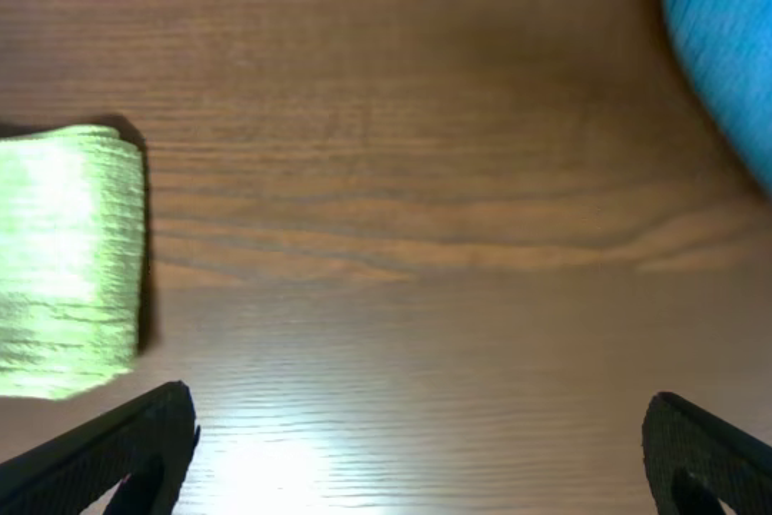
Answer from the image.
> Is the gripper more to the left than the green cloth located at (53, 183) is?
no
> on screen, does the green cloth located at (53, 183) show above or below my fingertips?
above
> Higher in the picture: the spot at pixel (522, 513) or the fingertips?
the fingertips
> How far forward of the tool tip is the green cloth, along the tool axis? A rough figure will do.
185 millimeters
